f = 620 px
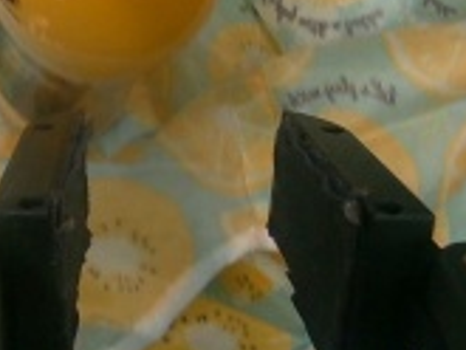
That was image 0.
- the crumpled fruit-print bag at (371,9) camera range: 22.5 cm
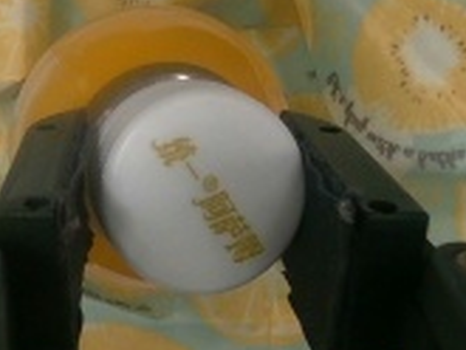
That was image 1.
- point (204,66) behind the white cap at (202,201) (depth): 4.1 cm
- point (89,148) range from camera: 9.6 cm
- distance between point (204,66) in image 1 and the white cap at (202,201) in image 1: 5.0 cm
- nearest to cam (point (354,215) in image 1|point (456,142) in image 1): Point (354,215) in image 1
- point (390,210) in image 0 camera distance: 8.1 cm
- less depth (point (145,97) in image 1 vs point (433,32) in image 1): Point (145,97) in image 1
